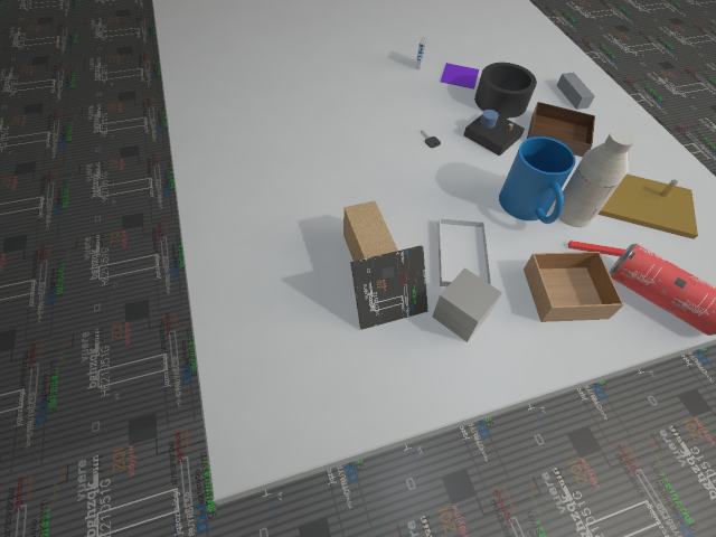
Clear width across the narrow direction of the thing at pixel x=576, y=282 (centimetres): 7.6
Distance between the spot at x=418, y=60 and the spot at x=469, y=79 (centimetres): 10.1
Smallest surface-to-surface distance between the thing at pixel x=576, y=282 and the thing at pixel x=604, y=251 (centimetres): 2.8
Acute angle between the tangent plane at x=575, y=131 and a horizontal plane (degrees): 0
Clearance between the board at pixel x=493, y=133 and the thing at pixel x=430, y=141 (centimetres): 4.7
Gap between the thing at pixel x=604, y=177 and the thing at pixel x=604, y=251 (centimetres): 3.4
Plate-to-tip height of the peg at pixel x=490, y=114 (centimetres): 1.7
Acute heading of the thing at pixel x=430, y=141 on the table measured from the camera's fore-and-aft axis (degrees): 34
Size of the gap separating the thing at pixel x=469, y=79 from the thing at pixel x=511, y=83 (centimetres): 0.9
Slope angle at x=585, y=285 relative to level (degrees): 0
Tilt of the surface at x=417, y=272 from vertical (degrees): 32
